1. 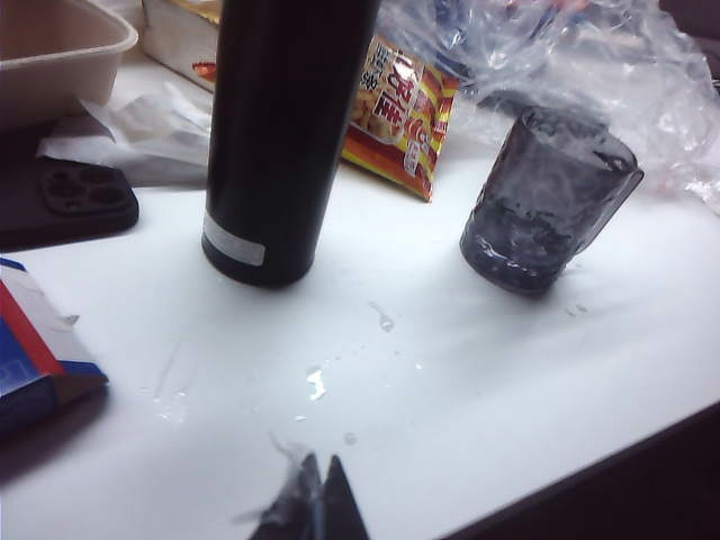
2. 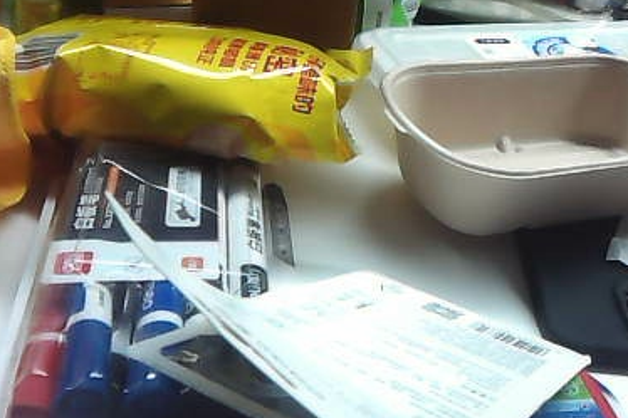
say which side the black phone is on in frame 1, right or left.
Left.

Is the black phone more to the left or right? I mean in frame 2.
Right.

